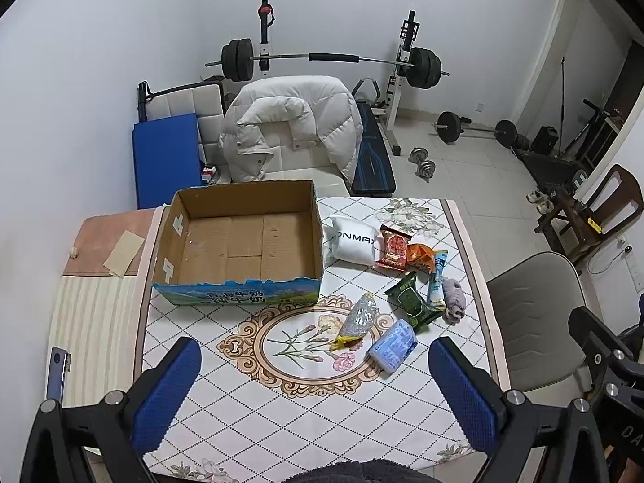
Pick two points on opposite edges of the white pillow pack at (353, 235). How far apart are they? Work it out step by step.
True span ≈ 9.8 cm
Edge pixels: (348, 261), (356, 220)
Apparent span = sqrt((356 - 348)^2 + (261 - 220)^2) = 42 px
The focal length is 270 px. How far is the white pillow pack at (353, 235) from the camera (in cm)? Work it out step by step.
Depth = focal length * true span / apparent span = 270 * 9.8 / 42 = 63.0 cm
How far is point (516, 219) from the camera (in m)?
1.706
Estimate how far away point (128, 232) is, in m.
0.664
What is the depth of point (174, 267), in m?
0.576
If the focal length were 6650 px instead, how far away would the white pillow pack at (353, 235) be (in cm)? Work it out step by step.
Depth = focal length * true span / apparent span = 6650 * 9.8 / 42 = 1551.7 cm
